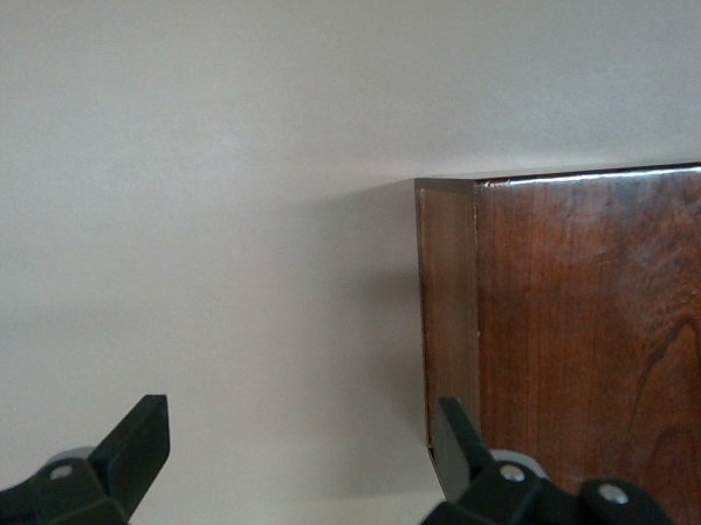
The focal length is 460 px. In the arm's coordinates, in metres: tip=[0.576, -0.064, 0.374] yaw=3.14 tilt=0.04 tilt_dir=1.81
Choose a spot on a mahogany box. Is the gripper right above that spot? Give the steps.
Mahogany box: pixel (571, 326)
Spot straight below the gripper: (319, 261)
Offset right in the image ≈ 0.193 m
Offset up in the image ≈ -0.021 m
Image right, in the arm's axes = (cos(yaw), sin(yaw)) = (cos(3.14), sin(3.14)) = (-1.000, 0.002)
Image up, in the arm's axes = (-sin(yaw), cos(yaw)) = (-0.002, -1.000)
Move = offset right × image right + offset up × image up = 0.193 × (-1.000, 0.002) + (-0.021) × (-0.002, -1.000) = (-0.193, 0.021) m
Goal = tip + move = (0.576, -0.064) + (-0.193, 0.021) = (0.383, -0.043) m
Length of the move = √((-0.193)² + 0.021²) = 0.194 m
Lined up (within 0.02 m)? 0.194 ≥ 0.02, so no
